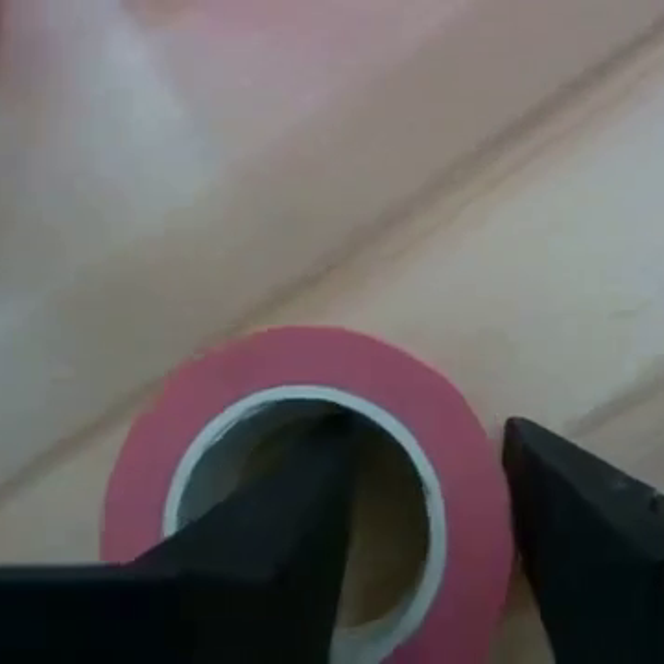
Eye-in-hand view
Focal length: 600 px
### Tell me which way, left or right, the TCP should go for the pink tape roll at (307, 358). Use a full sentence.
Measured against the claw, the pink tape roll at (307, 358) lies left.

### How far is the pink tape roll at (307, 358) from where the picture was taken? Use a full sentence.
Looking through the camera, the pink tape roll at (307, 358) is about 94 millimetres away.

